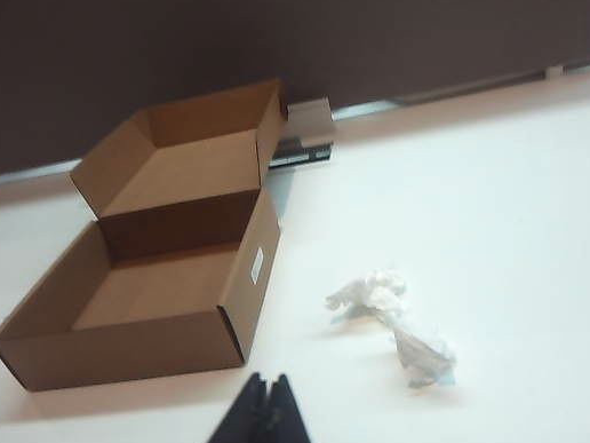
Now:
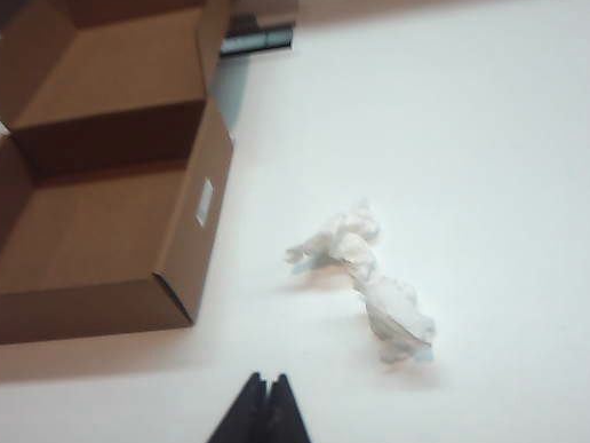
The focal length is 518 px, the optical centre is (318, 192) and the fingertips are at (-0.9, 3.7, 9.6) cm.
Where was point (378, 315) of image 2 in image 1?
[404, 338]
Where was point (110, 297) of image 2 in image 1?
[179, 330]
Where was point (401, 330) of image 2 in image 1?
[424, 348]
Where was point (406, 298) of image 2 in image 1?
[429, 328]
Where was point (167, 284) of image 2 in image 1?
[227, 317]
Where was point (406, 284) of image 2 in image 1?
[430, 321]
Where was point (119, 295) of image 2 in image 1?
[186, 329]
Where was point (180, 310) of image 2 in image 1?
[235, 347]
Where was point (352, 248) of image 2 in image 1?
[382, 298]
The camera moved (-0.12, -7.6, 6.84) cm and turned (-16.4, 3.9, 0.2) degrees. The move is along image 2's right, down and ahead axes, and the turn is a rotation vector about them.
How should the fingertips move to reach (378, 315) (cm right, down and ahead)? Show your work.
Match in image 1: (404, 338)
Lens distortion: small
With the camera's turn undone = (404, 338) rotated by (16.4, -3.9, -0.2) degrees = (366, 185)
Parallax in y = 185 - 315 = -130 px
Pixels from centre = 185 - 192 = -7 px
Depth = (focal length * move down - pixels from centre * move ahead) / parallax = (518 * (-7.6) - (-7) * 6.84) / (-130) = (-3936.8 - (-47.88)) / (-130) = -3888.92 / (-130) = 29.9 cm
Right of the camera = (x - centre x) * depth / focal length = (378 - 318) * 29.9 / 518 = 3.5 cm
Down from the camera = (y - centre y) * depth / focal length = (315 - 192) * 29.9 / 518 = 7.1 cm
Offset = (right, down, depth) - fingertips = (3.5, 7.1, 29.9) - (-0.9, 3.7, 9.6) = (4.4, 3.4, 20.3) cm
If I closed now, would that point be between the fingertips? no
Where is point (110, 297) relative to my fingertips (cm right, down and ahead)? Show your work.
Match in image 1: (179, 330)
Lens distortion: small
With the camera's turn undone = (179, 330) rotated by (16.4, -3.9, -0.2) degrees = (146, 180)
Parallax in y = 180 - 297 = -117 px
Pixels from centre = 180 - 192 = -12 px
Depth = (focal length * move down - pixels from centre * move ahead) / parallax = (518 * (-7.6) - (-12) * 6.84) / (-117) = (-3936.8 - (-82.08)) / (-117) = -3854.72 / (-117) = 32.9 cm
Right of the camera = (x - centre x) * depth / focal length = (110 - 318) * 32.9 / 518 = -13.2 cm
Down from the camera = (y - centre y) * depth / focal length = (297 - 192) * 32.9 / 518 = 6.7 cm
Offset = (right, down, depth) - fingertips = (-13.2, 6.7, 32.9) - (-0.9, 3.7, 9.6) = (-12.3, 3.0, 23.3) cm
If I closed now, would that point be between the fingertips? no
